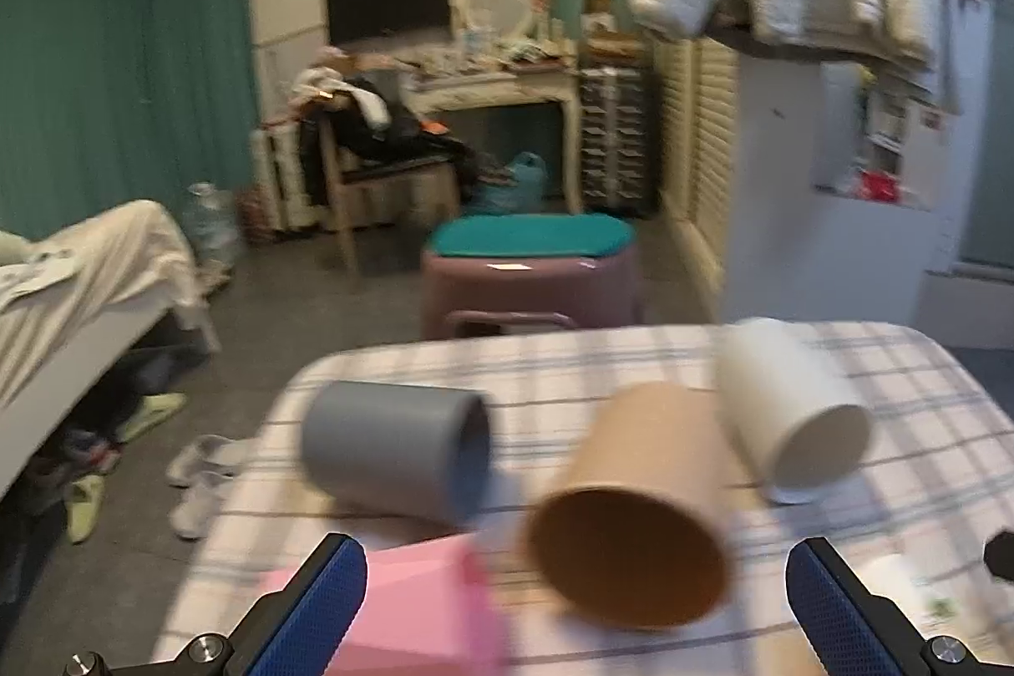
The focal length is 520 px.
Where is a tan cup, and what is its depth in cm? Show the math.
Pixel: (628, 532)
Edges: (621, 390), (629, 627)
Size in the image = sqrt((629 - 621)**2 + (627 - 390)**2) = 237 px
Real size ~ 11.1 cm
Depth = focal length * real size / size in the image = 520 * 11.1 / 237 = 24.4 cm
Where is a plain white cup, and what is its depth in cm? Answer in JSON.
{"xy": [795, 415], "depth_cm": 24.1}
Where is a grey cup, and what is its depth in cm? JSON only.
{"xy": [401, 449], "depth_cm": 23.8}
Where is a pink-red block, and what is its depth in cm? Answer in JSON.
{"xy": [424, 634], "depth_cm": 16.0}
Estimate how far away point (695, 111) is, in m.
1.674
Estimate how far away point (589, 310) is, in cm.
72.0
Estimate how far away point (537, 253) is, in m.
0.712
